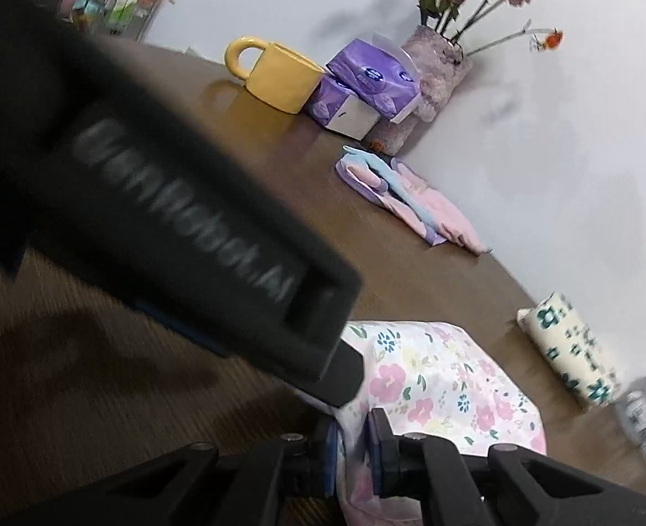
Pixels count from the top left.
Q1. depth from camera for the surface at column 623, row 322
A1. The camera is 54.7 centimeters from the surface at column 623, row 322.

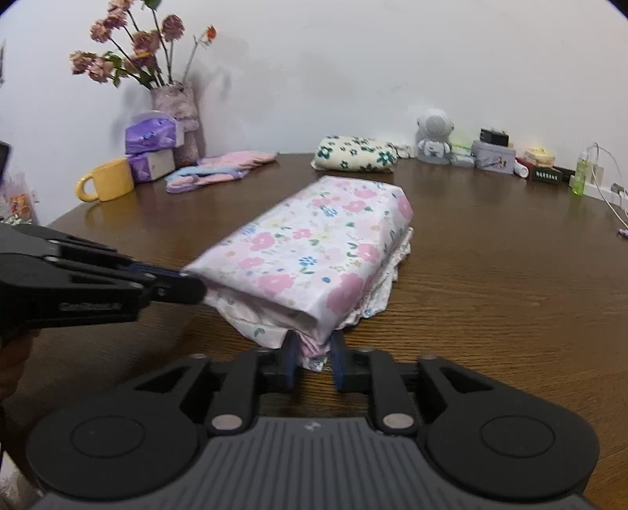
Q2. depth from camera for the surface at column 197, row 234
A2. The camera is 32.6 centimeters from the surface at column 197, row 234.

